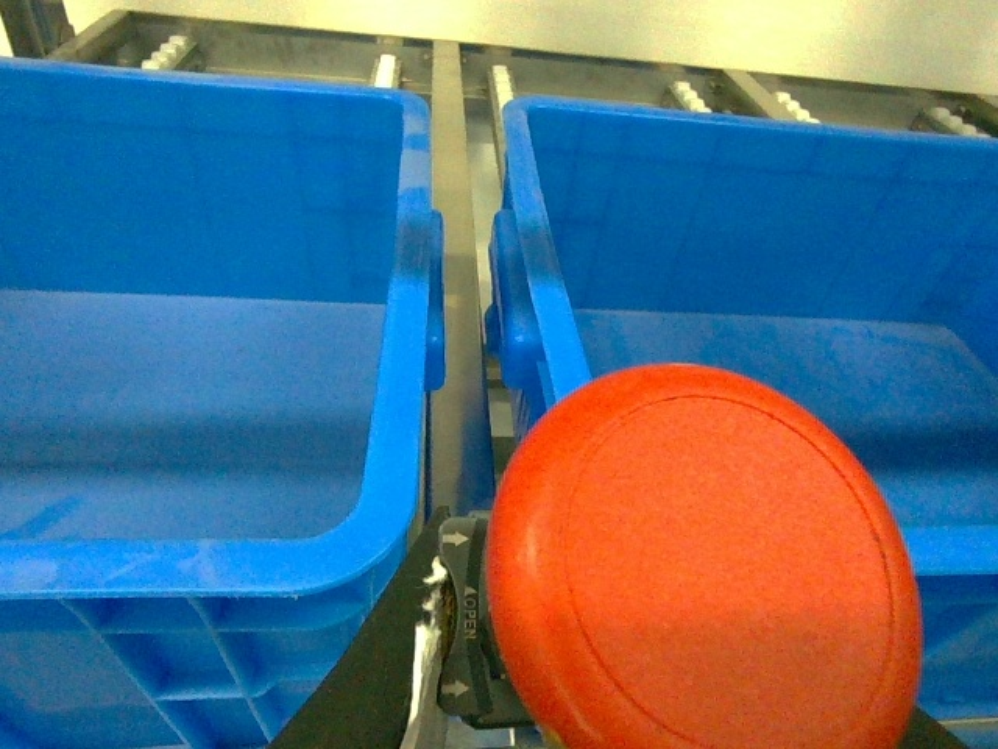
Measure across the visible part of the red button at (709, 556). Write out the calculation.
Physical size ≈ 4.3 cm
Edges: (487, 556), (908, 556)
Size in the image = 908 - 487 = 421 px
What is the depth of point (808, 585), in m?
0.063
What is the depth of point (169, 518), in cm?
34.5
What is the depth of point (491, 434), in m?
0.394
